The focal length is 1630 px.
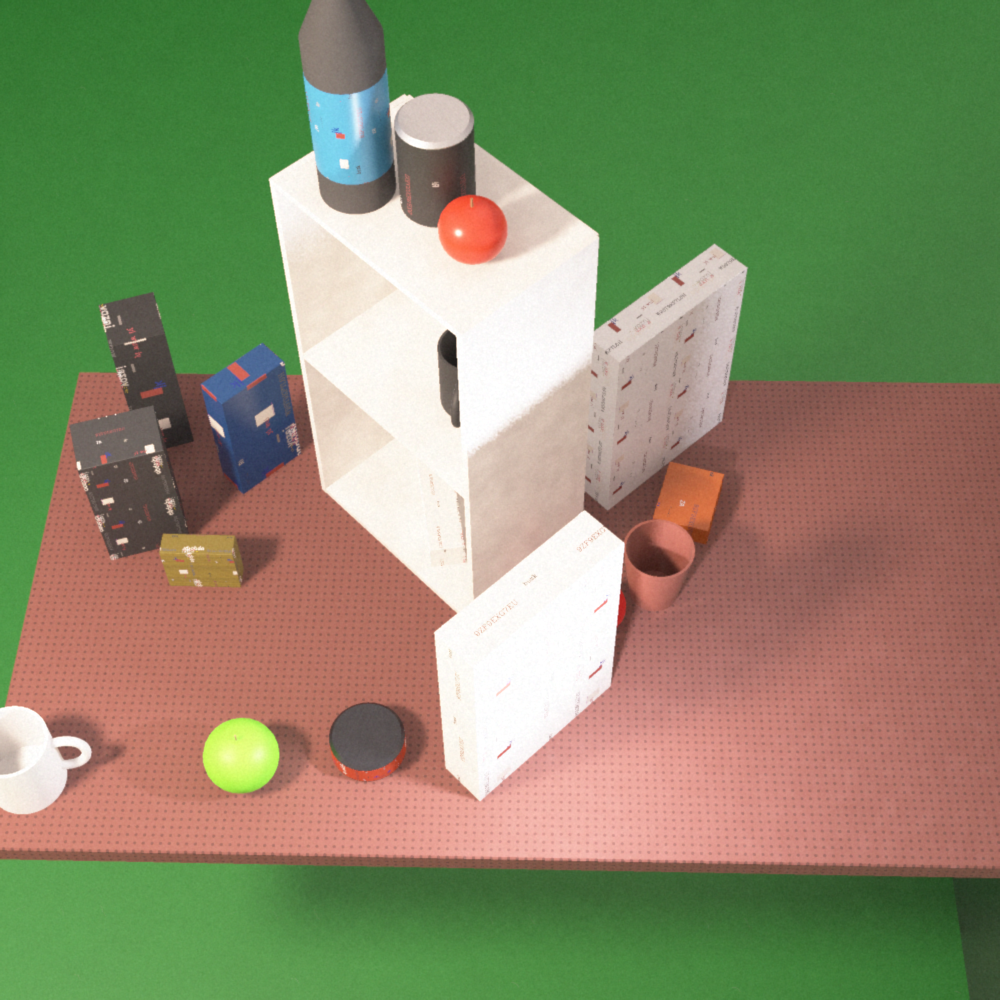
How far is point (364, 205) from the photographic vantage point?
5.168 ft

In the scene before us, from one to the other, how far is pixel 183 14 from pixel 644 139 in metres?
1.129

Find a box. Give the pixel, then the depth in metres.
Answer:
(529,654), 1.637 metres

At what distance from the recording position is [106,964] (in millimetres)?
2478

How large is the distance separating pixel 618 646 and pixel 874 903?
0.879 m

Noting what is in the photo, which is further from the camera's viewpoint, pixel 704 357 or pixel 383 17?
pixel 383 17

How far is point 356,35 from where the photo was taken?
142.3 centimetres

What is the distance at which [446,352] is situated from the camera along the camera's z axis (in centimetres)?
175.1

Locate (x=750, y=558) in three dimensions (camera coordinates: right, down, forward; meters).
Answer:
(0.305, 0.071, 1.982)

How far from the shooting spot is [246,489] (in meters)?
2.041

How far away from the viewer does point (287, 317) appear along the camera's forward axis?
322.7 cm

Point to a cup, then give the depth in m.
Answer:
(657, 558), 1.951 m

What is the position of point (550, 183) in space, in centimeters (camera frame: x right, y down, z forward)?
(10.7, -66.8, 343.6)

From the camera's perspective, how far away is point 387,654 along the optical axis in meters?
1.909

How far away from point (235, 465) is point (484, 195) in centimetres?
56.6

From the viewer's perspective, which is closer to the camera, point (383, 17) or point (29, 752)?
point (29, 752)

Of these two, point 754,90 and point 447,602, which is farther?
point 754,90

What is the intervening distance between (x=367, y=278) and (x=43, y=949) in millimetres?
1277

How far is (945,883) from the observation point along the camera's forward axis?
2.540 meters
